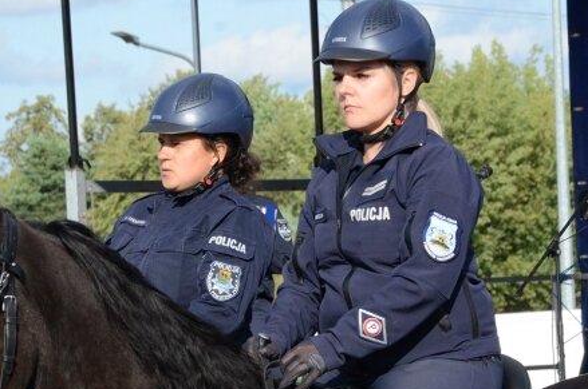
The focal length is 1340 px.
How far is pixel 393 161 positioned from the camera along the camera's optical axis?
397 centimetres

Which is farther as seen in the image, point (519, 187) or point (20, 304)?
point (519, 187)

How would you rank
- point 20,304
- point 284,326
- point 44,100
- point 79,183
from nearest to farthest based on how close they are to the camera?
point 20,304 → point 284,326 → point 79,183 → point 44,100

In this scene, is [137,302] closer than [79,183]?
Yes

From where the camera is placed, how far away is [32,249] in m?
3.58

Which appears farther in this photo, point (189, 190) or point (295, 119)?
point (295, 119)

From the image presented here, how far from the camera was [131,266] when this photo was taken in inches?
152

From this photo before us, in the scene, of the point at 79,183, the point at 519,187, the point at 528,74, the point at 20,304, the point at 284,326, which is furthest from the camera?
the point at 528,74

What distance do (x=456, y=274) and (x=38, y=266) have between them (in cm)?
114

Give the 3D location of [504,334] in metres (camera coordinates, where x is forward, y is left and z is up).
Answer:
(19.64, -3.07, -2.06)

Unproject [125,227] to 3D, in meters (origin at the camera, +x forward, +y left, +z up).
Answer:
(5.69, 0.72, -0.14)

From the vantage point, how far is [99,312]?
364 centimetres

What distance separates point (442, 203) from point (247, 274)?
1.74m

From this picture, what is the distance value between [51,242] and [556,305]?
7455 millimetres

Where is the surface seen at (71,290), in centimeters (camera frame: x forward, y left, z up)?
(361, 60, -26)

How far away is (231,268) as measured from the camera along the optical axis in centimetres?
527

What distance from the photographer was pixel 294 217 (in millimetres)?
30773

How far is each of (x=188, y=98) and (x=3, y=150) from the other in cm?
4965

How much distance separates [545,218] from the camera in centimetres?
3330

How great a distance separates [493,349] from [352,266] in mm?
478

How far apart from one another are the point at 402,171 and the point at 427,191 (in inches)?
5.3

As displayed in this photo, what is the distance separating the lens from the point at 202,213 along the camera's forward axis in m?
5.42

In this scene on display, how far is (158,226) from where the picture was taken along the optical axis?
5503 mm
